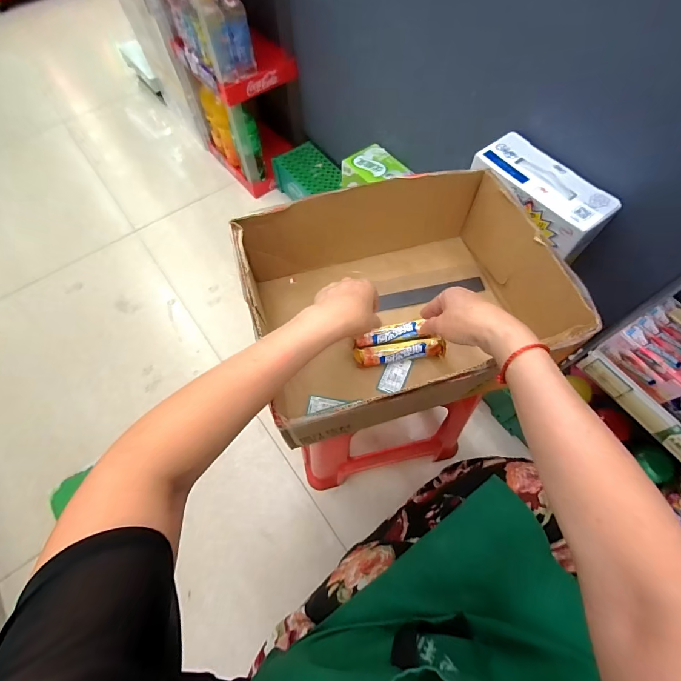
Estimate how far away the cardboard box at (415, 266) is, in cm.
47.5
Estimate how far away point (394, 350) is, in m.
0.501
